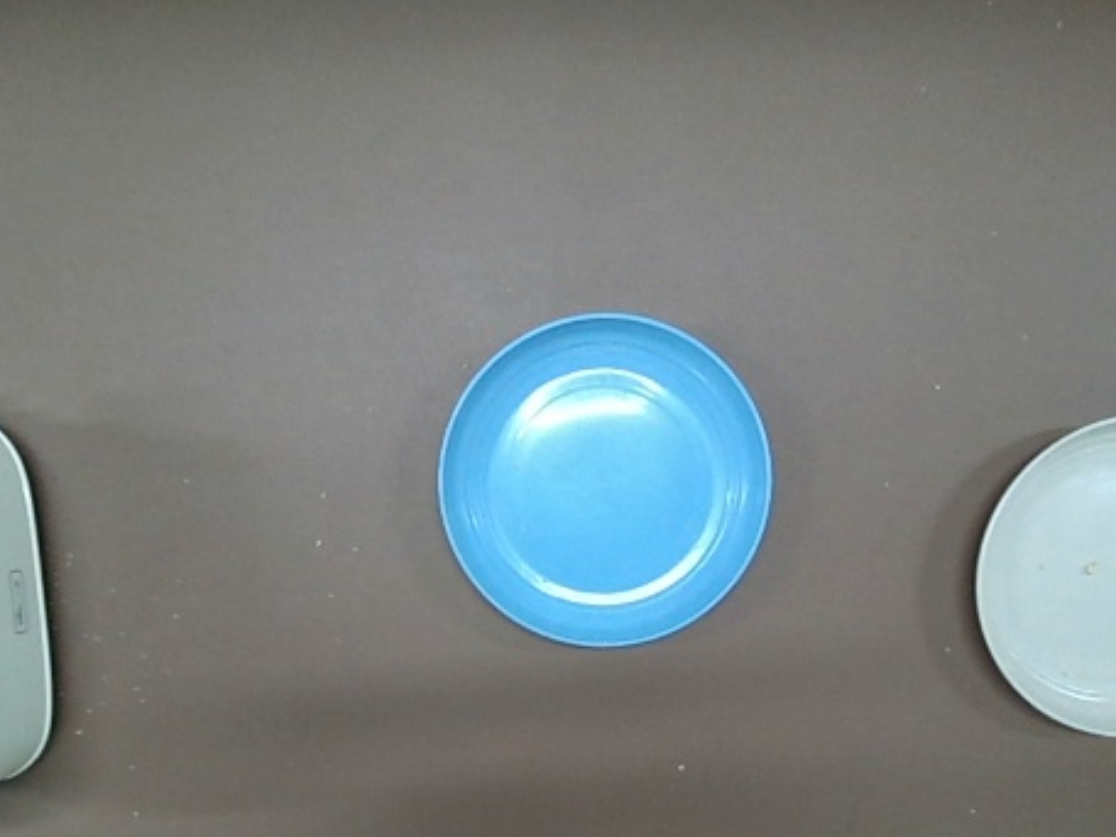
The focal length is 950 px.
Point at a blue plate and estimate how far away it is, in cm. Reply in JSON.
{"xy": [605, 461], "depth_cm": 58.2}
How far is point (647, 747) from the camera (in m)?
0.608
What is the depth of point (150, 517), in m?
0.595
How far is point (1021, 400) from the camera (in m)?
0.584
